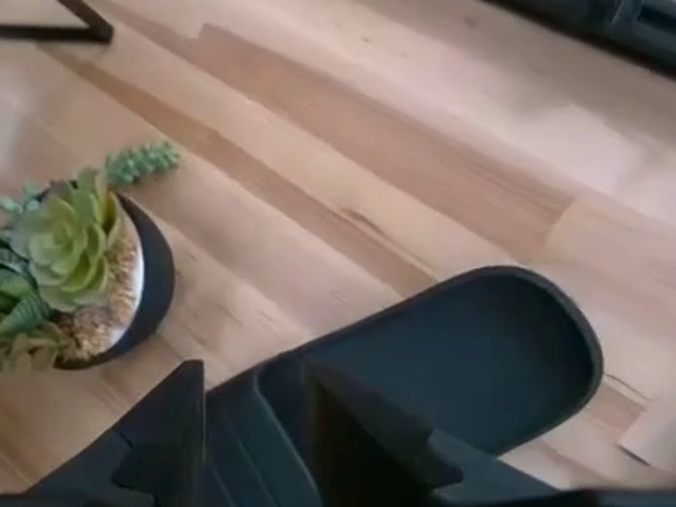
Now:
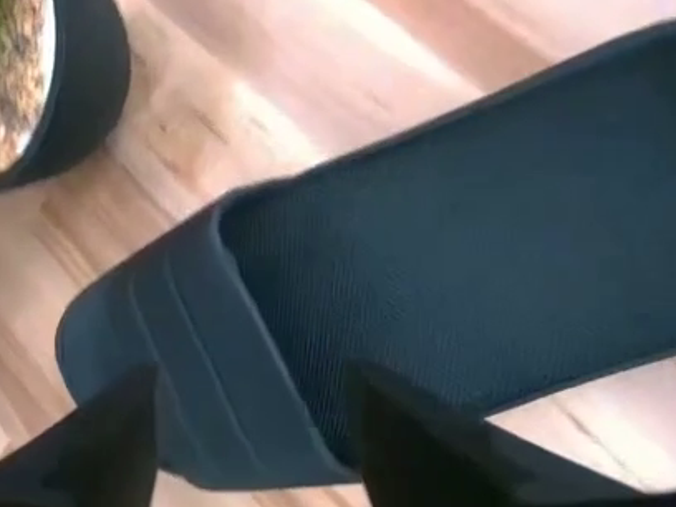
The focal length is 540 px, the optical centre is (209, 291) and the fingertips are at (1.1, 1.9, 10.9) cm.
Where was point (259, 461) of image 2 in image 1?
out of view
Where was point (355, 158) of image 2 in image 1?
[329, 340]
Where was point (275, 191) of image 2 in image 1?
[286, 358]
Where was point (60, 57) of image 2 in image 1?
[145, 282]
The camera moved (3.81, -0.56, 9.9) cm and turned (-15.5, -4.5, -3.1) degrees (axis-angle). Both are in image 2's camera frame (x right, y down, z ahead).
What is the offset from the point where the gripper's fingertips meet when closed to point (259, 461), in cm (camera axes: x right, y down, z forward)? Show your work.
Match in image 1: out of view, so can't triangulate
Estimated depth ≈ 15.5 cm
Right of the camera = (x − centre x) × depth / focal length = (259 − 209) × 15.5 / 540 = 1.4 cm
Down from the camera = (y − centre y) × depth / focal length = (461 − 291) × 15.5 / 540 = 4.9 cm
Offset = (right, down, depth) − fingertips = (1.4, 4.9, 15.5) − (1.1, 1.9, 10.9) = (0.3, 3.0, 4.6) cm
Between the fingers? no
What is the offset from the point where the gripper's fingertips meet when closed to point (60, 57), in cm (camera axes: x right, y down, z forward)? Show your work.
Match in image 1: (145, 282)
Lens distortion: small
With the camera's turn undone = (145, 282) rotated by (15.5, 4.5, 3.1) degrees = (191, 130)
Parallax in x = 191 − 60 = 131 px
Pixels from centre = 191 − 209 = -18 px
Depth = (focal length × move right − pixels from centre × move ahead) / parallax = (540 × 3.81 − (-18) × 9.9) / 131 = (2057.4 − (-178.2)) / 131 = 2235.6 / 131 = 17.1 cm
Right of the camera = (x − centre x) × depth / focal length = (60 − 209) × 17.1 / 540 = -4.7 cm
Down from the camera = (y − centre y) × depth / focal length = (57 − 291) × 17.1 / 540 = -7.4 cm
Offset = (right, down, depth) − fingertips = (-4.7, -7.4, 17.1) − (1.1, 1.9, 10.9) = (-5.8, -9.3, 6.2) cm
Between the fingers? no
